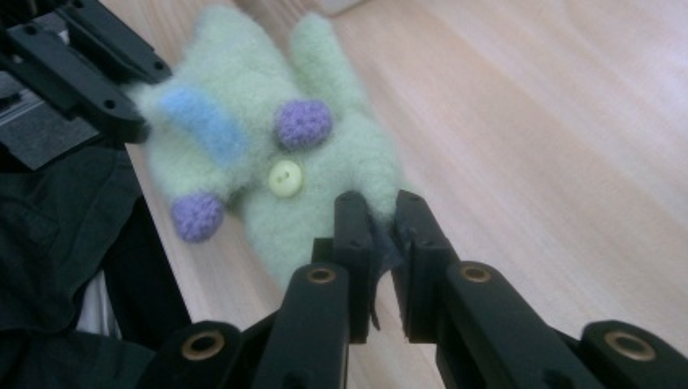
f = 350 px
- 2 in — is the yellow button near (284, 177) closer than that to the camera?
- no
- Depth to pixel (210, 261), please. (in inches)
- Around 6.3 in.
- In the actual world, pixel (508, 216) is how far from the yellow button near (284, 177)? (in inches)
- 4.1 in or so.
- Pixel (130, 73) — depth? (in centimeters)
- Maybe 11.9 cm.
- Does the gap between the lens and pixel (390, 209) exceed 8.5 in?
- no
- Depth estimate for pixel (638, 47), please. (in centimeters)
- About 17.7 cm from the camera.
